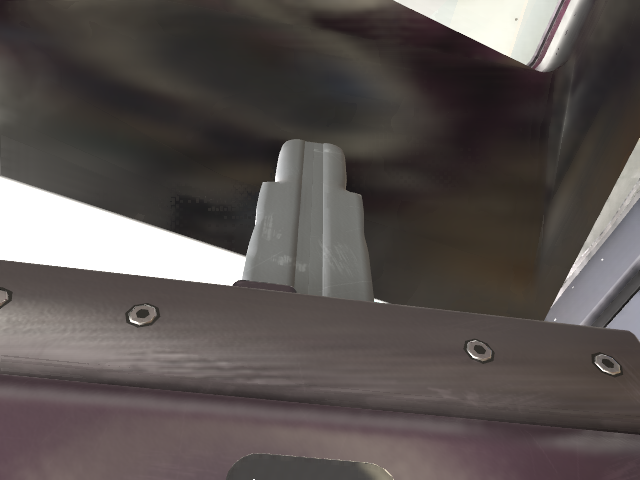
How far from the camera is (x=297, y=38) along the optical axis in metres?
0.17

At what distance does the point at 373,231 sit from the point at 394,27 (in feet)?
0.24

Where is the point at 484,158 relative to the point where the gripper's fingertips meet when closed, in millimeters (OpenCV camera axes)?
(68, -8, 29)

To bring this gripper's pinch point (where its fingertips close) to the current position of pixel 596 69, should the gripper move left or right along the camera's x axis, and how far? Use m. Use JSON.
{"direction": "right", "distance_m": 0.110}

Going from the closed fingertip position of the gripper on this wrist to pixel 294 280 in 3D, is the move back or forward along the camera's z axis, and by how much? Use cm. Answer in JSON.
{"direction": "back", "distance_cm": 6.2}

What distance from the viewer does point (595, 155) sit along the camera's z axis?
19.7cm

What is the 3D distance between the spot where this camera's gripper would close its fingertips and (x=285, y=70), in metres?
0.04

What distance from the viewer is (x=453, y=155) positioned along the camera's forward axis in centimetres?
18.9

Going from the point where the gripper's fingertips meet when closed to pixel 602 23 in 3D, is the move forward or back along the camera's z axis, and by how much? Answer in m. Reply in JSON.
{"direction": "forward", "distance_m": 0.021}

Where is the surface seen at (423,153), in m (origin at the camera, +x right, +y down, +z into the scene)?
(0.040, -0.033, 0.187)

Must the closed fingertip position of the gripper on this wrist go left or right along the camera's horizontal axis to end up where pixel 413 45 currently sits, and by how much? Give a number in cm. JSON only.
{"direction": "right", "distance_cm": 3.7}

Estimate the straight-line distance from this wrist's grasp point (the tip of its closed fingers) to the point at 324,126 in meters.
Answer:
0.03

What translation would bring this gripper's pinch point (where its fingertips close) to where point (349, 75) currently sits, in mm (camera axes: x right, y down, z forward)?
(14, -35, 13)

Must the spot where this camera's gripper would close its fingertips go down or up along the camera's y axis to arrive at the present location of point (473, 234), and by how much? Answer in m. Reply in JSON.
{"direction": "down", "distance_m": 0.021}

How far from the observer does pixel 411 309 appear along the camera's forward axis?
8.0 cm

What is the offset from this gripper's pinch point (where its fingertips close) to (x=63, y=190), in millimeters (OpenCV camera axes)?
(-87, 6, 10)

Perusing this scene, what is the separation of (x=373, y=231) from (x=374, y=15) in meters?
0.08

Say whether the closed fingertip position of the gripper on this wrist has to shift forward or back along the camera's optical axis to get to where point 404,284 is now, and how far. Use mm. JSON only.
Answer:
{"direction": "forward", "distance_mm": 38}

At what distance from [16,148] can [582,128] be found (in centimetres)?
21.0

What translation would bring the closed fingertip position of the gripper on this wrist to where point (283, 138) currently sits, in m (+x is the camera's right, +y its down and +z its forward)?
(-0.010, -0.013, 0.016)
